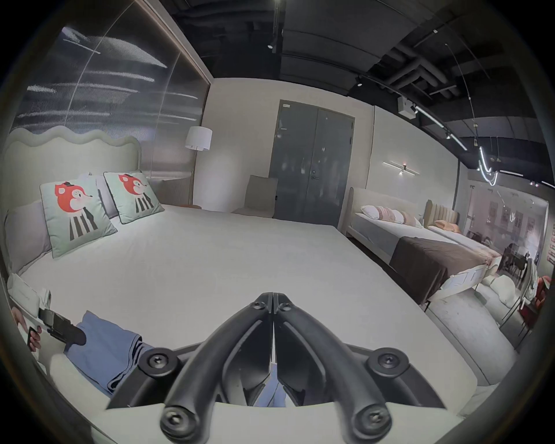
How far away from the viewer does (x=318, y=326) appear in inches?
2.80

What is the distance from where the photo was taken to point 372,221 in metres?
2.224

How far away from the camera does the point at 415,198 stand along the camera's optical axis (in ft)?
9.737

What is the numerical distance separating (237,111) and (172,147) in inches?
52.31

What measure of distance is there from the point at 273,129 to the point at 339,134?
123.0cm

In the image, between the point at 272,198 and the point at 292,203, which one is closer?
the point at 272,198

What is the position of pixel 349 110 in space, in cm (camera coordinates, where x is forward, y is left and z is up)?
(251.2, -140.3, 219.1)

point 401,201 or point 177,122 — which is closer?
point 177,122

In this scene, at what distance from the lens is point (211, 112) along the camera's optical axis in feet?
7.933

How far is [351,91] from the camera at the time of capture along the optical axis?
2390 millimetres

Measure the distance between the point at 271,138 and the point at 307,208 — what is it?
1.415 m

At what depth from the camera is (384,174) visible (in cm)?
282.2

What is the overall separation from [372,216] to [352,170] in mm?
1003

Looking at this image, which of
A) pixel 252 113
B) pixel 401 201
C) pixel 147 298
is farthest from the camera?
pixel 401 201

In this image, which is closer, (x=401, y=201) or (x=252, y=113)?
(x=252, y=113)

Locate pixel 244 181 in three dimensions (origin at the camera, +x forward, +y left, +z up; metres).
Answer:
(2.780, 0.583, 0.727)

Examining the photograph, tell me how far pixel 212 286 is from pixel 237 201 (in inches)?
99.62

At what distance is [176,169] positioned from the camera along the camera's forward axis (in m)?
2.092

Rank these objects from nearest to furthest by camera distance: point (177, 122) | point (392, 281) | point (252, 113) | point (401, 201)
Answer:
point (392, 281) → point (177, 122) → point (252, 113) → point (401, 201)

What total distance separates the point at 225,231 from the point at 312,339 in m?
0.915

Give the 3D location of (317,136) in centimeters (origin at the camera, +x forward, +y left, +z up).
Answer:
(265.0, -72.8, 156.3)

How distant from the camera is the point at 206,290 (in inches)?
16.73

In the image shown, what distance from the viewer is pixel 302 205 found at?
298.1 centimetres
